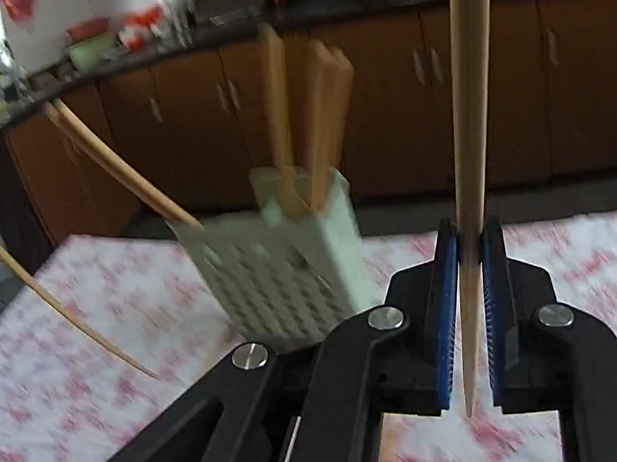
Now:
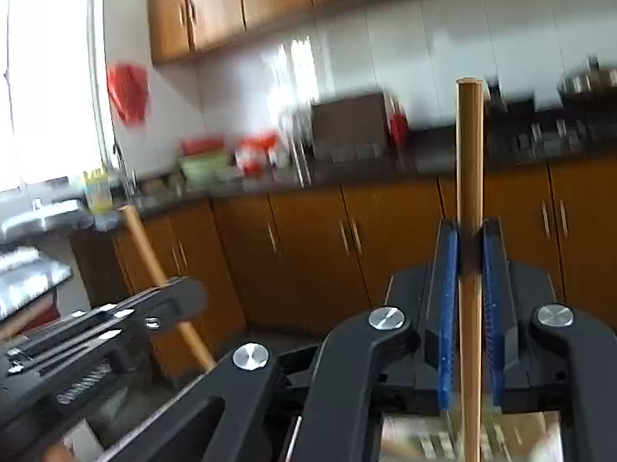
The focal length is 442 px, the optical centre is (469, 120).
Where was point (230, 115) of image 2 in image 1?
out of view
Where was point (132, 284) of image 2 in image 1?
[25, 176]
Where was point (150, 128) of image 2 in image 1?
[39, 21]
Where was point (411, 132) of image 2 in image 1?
out of view
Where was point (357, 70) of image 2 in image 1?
out of view
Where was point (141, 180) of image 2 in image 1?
[32, 75]
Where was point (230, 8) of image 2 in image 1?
out of view
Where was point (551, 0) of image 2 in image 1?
out of view
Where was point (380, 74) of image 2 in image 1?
out of view
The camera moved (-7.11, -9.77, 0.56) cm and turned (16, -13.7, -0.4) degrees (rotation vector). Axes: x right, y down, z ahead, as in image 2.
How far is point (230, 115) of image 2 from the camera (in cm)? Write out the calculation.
Match in image 1: out of view, so can't triangulate
Depth by eye ≈ 232.2 cm
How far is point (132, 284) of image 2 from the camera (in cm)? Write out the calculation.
Match in image 1: (25, 176)
Lens distortion: too large to triangulate
Depth by eye ≈ 121.9 cm
